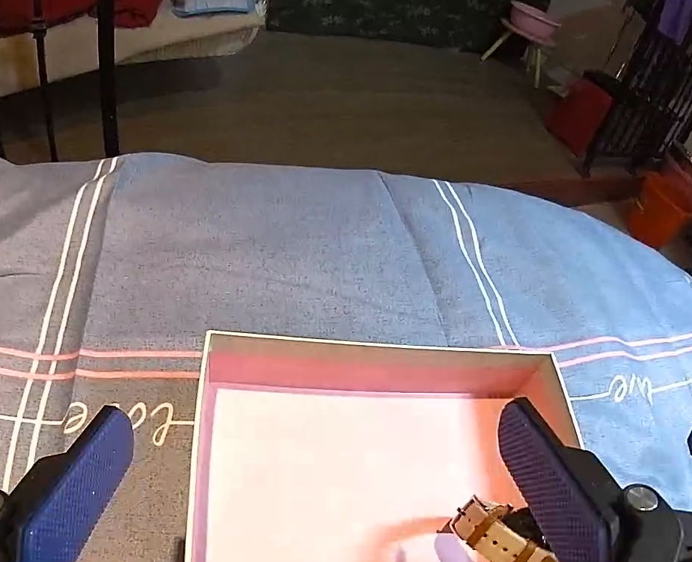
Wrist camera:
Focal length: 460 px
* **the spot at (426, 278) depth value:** 14 inches
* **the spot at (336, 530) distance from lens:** 8 inches
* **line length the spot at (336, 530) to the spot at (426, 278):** 8 inches
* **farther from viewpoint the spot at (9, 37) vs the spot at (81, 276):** the spot at (9, 37)
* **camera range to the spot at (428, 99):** 75 inches
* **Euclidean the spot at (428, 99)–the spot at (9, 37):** 65 inches
